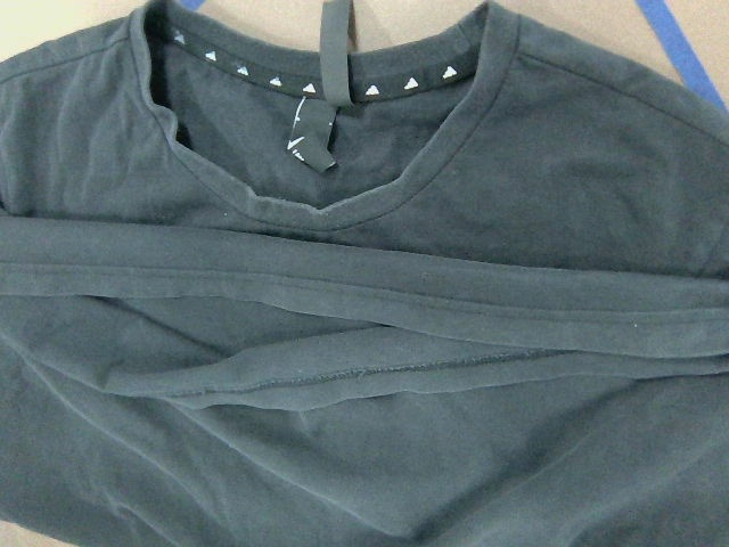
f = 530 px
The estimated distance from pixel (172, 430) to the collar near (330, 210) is 20 centimeters.
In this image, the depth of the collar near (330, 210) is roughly 29 centimeters.
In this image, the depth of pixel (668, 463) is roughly 28 centimeters.
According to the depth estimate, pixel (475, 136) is 27 centimeters from the camera.
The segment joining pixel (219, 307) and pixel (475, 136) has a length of 19 centimeters.
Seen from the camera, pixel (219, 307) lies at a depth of 33 centimeters.
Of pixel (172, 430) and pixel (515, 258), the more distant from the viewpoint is pixel (172, 430).
